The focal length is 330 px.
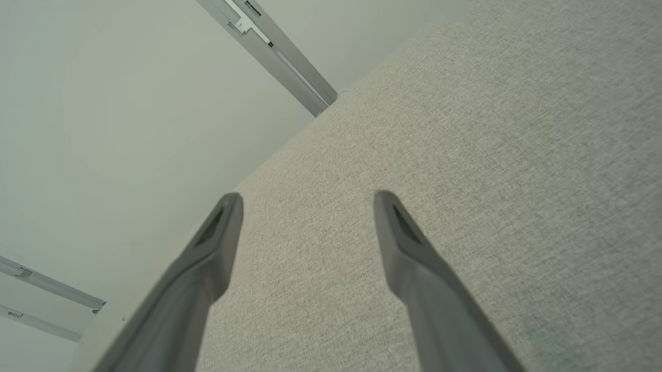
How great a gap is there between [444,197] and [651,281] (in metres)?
0.101

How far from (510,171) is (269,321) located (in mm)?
195

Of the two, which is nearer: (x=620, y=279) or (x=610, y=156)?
(x=620, y=279)

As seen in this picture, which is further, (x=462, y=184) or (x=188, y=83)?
(x=188, y=83)

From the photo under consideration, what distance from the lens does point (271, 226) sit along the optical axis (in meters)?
0.329

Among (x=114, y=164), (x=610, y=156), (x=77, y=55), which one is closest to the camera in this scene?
(x=610, y=156)

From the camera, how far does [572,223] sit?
0.545 ft

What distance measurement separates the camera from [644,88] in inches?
7.08

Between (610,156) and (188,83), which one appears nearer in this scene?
(610,156)

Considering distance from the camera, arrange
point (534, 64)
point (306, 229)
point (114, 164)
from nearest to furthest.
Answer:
1. point (534, 64)
2. point (306, 229)
3. point (114, 164)

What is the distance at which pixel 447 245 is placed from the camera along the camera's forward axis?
19.9 centimetres

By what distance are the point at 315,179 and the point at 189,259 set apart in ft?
0.816

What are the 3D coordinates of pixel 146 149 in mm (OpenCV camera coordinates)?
(-432, -86, 731)

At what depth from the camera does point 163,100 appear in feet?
2.191

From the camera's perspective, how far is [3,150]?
672 millimetres

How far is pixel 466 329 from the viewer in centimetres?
6.7

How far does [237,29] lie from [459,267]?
603 millimetres

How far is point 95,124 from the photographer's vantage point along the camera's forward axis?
2.208 feet

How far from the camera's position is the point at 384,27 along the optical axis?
0.660 m

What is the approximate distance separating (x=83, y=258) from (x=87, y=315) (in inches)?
9.94

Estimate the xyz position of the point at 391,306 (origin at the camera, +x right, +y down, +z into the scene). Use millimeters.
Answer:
(35, 70, 199)

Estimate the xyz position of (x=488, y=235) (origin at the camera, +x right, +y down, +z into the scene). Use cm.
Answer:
(8.4, 2.6, 18.8)

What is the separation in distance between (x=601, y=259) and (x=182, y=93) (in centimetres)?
70.9
